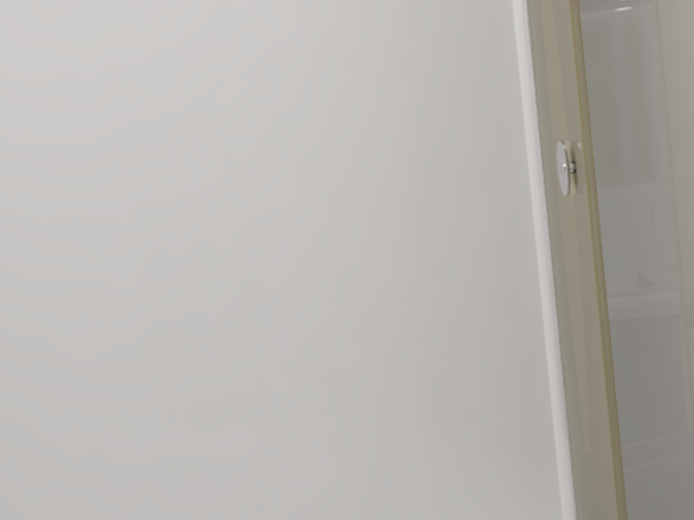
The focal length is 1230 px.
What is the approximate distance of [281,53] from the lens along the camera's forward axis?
3042mm

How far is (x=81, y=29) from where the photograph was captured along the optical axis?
3.11m

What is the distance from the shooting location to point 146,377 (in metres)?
3.14

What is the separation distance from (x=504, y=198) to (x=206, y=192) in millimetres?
734

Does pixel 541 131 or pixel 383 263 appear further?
pixel 383 263

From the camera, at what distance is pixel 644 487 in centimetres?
296

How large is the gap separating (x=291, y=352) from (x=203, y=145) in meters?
0.56

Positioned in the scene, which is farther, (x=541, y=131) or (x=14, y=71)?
(x=14, y=71)

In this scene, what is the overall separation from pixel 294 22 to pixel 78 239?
78 centimetres

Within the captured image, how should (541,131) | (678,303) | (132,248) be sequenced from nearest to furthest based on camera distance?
(541,131), (678,303), (132,248)

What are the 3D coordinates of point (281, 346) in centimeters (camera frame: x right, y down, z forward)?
(-16, 22, 309)

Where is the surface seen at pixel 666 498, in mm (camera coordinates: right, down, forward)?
(751, 563, 2952)

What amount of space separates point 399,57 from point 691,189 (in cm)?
75

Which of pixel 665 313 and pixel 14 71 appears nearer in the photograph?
pixel 665 313

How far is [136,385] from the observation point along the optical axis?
3148mm

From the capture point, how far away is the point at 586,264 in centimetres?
243

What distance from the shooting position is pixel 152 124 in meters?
3.10

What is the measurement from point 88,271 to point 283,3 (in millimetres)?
840

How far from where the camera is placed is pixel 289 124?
10.0ft

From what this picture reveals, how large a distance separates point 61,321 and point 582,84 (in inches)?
59.4

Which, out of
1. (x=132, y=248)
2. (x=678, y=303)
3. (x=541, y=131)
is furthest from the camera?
(x=132, y=248)

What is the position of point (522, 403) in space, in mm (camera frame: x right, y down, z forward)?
(422, 349, 3012)

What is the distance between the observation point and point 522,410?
119 inches
